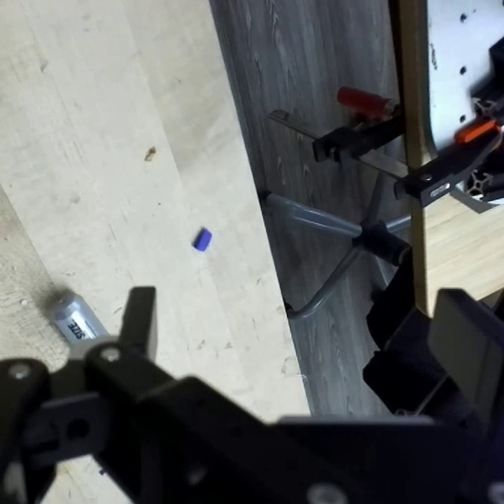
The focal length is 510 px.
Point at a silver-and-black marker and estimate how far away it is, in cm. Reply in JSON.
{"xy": [73, 317], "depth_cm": 29.3}
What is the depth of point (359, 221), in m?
1.546
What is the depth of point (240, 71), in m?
1.232
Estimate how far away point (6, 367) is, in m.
0.105
